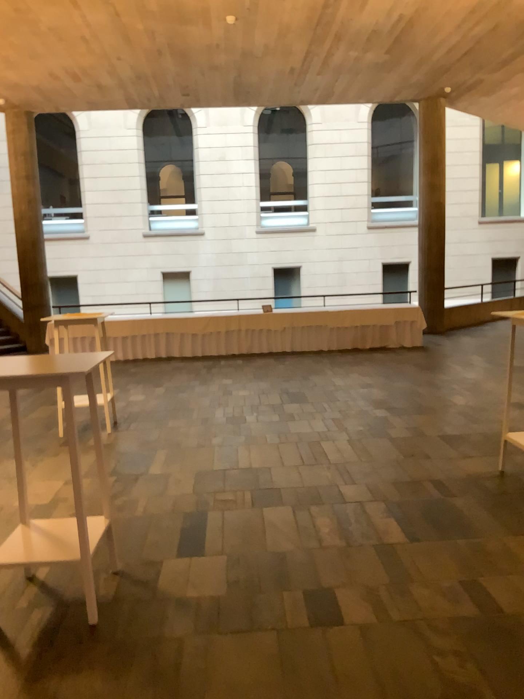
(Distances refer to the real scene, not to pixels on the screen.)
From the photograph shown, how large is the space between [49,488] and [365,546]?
234 cm

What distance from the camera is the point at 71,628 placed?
2633mm

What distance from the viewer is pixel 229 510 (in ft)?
12.5

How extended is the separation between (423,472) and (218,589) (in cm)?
197

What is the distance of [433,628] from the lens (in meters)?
2.50

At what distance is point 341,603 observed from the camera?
271 centimetres

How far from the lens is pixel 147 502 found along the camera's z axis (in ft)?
13.1

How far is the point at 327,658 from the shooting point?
7.70ft

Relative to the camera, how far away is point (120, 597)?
284 cm

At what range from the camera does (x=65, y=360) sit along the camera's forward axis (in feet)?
8.97

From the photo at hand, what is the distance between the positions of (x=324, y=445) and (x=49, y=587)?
103 inches

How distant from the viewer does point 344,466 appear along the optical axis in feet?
14.6

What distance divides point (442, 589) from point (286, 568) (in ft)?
2.56

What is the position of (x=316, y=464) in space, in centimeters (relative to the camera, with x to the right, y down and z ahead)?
(43, 95, 455)

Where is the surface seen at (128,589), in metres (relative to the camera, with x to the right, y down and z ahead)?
(-0.66, 1.23, 2.91)

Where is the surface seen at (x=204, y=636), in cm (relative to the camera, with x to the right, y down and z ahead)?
(-24, 127, 252)
